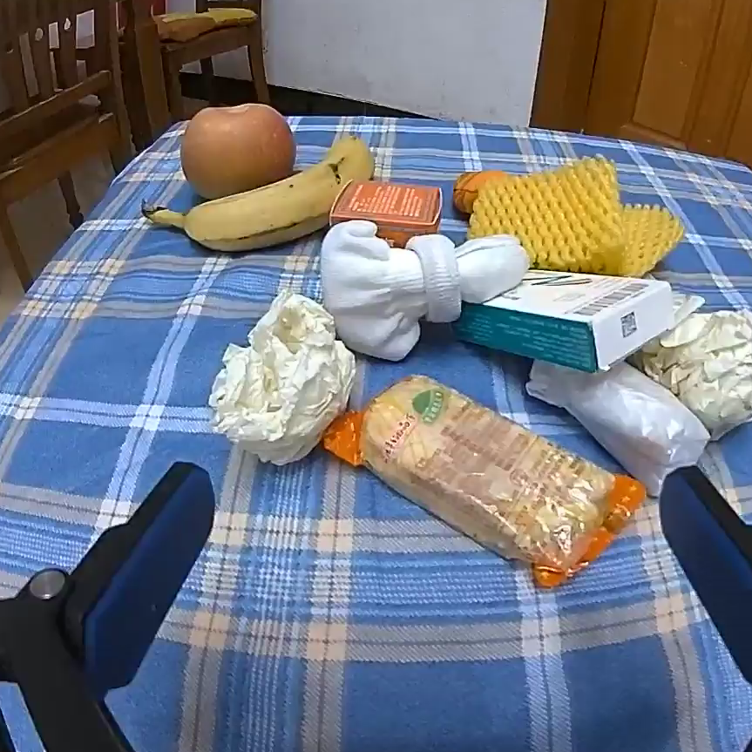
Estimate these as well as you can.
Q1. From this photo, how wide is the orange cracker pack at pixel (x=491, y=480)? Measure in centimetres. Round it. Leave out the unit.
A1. 4

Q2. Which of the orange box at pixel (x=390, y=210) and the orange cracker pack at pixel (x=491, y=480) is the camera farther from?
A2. orange box

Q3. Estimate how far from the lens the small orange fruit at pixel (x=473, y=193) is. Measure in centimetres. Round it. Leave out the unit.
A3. 30

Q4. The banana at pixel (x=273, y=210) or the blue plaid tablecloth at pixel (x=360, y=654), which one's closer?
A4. blue plaid tablecloth

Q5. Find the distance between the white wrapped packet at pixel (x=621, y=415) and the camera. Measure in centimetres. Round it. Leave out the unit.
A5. 18

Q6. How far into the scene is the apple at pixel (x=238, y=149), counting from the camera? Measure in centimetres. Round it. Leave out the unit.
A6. 29

